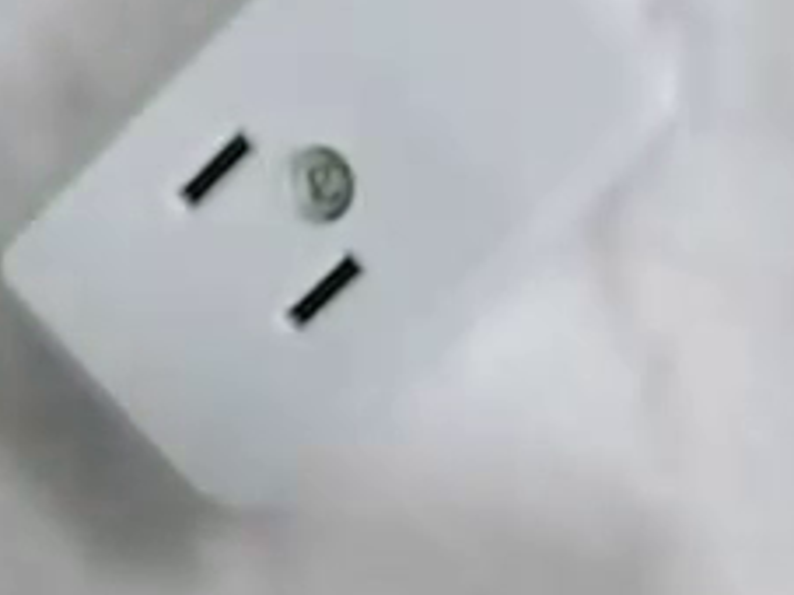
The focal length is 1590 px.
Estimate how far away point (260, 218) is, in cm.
10.4
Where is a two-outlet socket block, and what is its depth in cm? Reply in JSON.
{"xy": [449, 75], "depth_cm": 10.1}
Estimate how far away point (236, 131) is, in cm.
10.3
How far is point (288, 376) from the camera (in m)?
0.106
